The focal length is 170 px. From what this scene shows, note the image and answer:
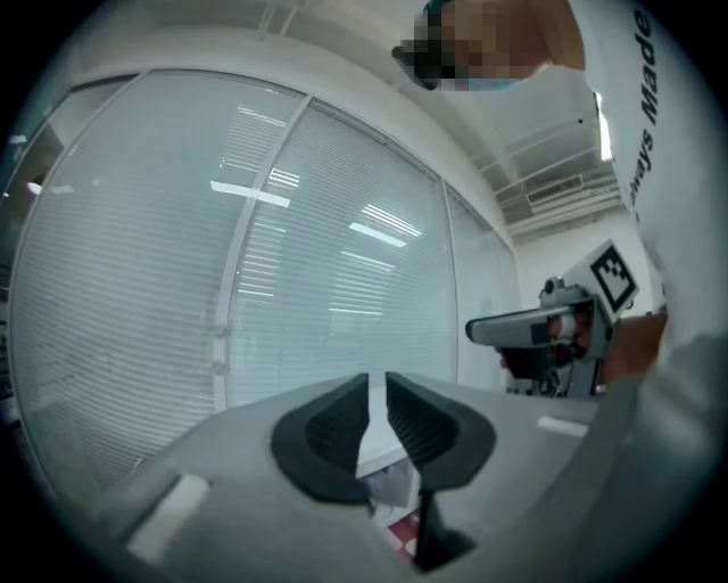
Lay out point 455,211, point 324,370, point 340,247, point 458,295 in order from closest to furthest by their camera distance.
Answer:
point 324,370 → point 340,247 → point 458,295 → point 455,211

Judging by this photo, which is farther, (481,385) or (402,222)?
(481,385)

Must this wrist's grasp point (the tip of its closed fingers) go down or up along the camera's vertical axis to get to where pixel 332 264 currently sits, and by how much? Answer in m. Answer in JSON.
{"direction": "up", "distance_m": 0.147}

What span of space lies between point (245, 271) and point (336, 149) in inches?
28.42

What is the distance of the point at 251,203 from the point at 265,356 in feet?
1.591

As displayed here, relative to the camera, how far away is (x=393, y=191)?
2.873ft

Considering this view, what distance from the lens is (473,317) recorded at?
117.3 cm

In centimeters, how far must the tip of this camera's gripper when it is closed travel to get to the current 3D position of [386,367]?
62.9

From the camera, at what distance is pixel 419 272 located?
0.880 metres

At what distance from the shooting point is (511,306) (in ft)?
6.152

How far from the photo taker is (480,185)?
6.318 ft

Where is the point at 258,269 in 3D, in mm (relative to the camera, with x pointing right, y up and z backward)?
(-328, 64, -468)

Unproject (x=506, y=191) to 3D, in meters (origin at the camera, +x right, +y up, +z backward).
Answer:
(2.431, 1.719, -2.254)

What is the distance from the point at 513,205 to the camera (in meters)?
2.433

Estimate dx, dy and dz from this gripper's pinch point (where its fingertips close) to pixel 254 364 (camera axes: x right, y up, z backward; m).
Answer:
(-0.332, -0.161, -0.309)

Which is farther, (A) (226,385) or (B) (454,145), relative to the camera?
(B) (454,145)

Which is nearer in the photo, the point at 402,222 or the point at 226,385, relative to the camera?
the point at 226,385

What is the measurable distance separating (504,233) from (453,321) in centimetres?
229.8

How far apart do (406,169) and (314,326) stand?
1.134m

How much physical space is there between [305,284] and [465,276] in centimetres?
114.4

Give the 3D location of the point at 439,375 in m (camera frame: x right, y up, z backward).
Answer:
(0.407, -0.476, -0.865)

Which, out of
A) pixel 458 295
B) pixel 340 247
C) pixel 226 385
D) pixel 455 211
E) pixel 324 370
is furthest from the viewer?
pixel 455 211

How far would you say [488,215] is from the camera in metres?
1.821

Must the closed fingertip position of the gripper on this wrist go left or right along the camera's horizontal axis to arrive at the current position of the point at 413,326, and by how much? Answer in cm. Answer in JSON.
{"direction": "right", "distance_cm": 21.5}

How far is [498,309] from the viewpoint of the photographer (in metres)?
1.545

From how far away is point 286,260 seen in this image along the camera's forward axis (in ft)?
1.707

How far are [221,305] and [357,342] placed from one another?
0.458 m
